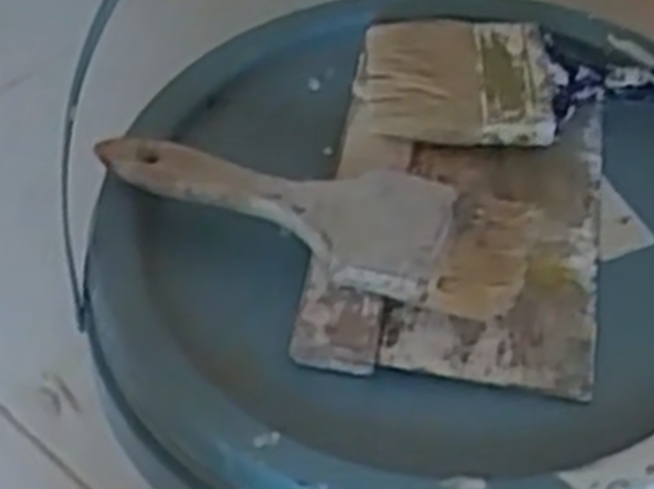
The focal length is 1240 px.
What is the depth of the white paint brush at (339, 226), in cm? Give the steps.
Edges: (94, 150), (527, 265)
Real size across the line of sight ≈ 18.3 cm
Size in the image = √((527 − 94)² + (265 − 150)²) = 448 px
Distance = focal length × real size / size in the image = 1240 × 18.3 / 448 = 50.7 cm
